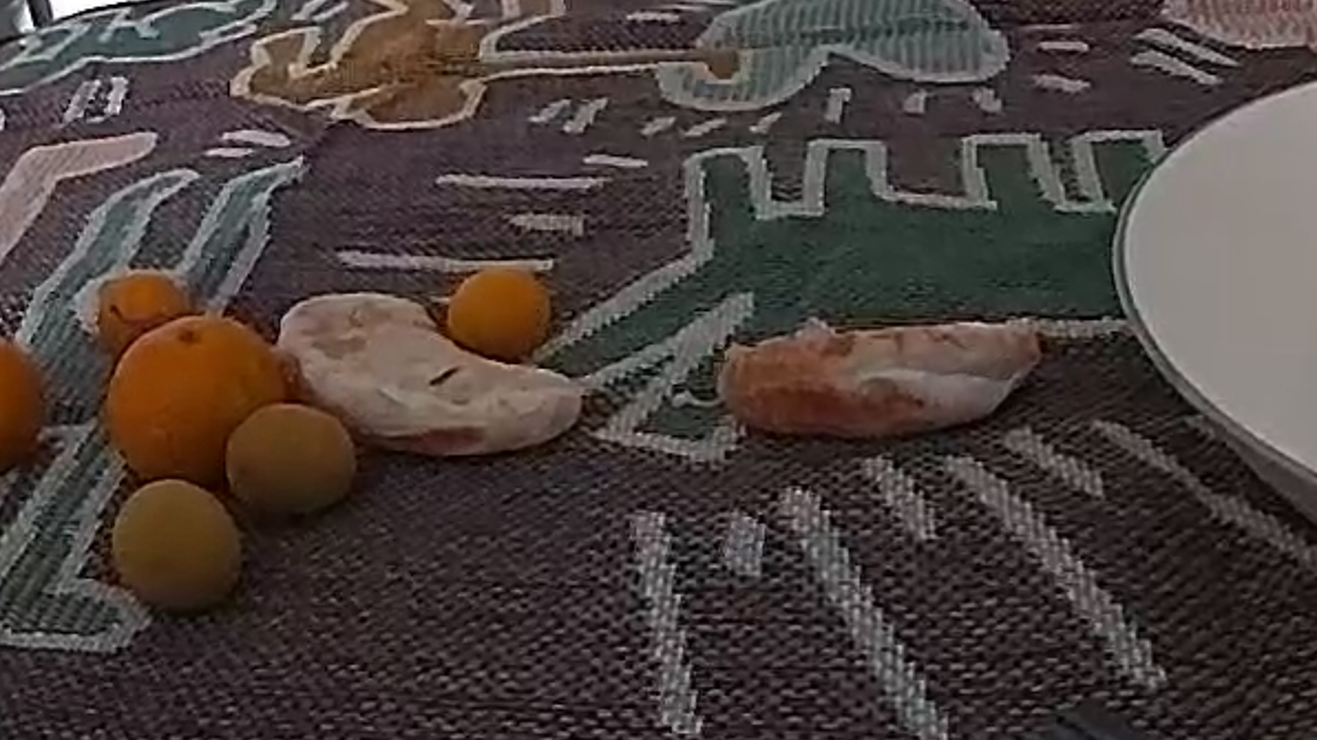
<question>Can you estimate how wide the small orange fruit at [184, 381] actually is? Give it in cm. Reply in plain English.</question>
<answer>About 4.1 cm across.</answer>
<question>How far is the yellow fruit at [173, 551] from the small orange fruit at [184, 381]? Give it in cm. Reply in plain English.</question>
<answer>4.8 cm</answer>
